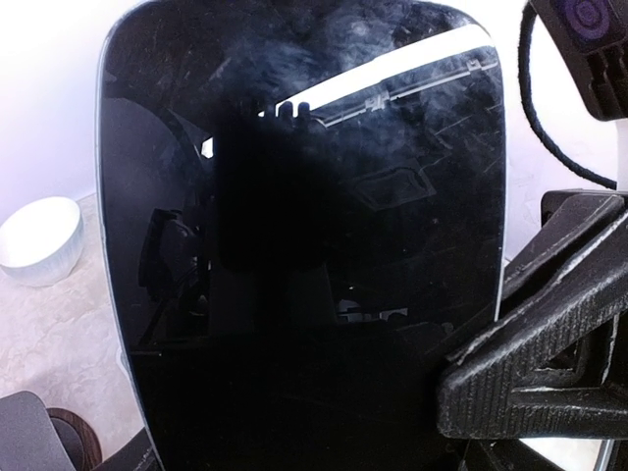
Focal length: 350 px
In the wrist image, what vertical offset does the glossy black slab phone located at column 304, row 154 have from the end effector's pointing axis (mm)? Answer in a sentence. In the gripper frame, the vertical correction needed to align with the glossy black slab phone is 76 mm up.
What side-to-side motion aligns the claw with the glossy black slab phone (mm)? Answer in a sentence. With respect to the gripper tips, the lateral displacement of the glossy black slab phone is 3 mm to the left.
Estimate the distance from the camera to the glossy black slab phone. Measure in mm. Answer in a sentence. The glossy black slab phone sits 51 mm from the camera.
